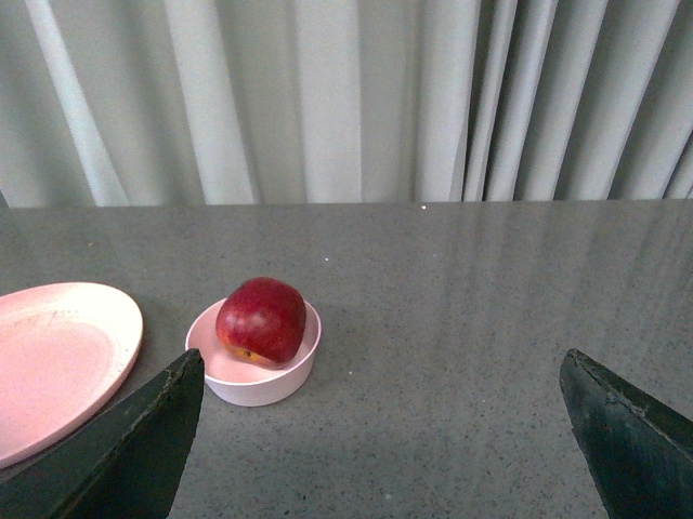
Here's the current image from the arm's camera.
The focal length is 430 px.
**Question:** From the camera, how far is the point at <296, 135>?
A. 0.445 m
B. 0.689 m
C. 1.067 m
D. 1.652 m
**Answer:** B

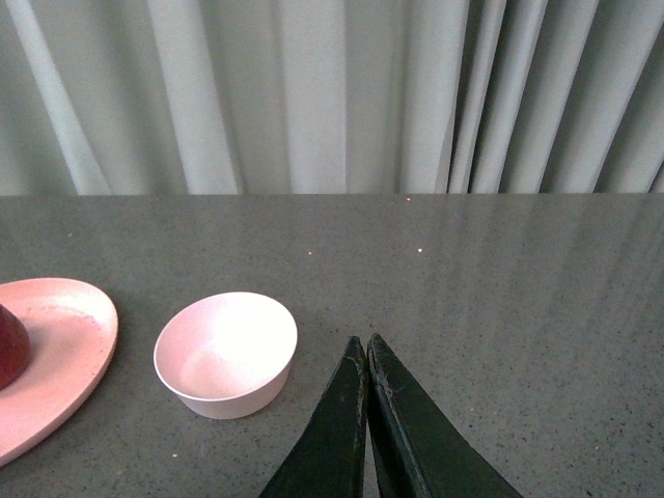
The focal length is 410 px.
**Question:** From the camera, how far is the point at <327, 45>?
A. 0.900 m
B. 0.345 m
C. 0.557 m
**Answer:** C

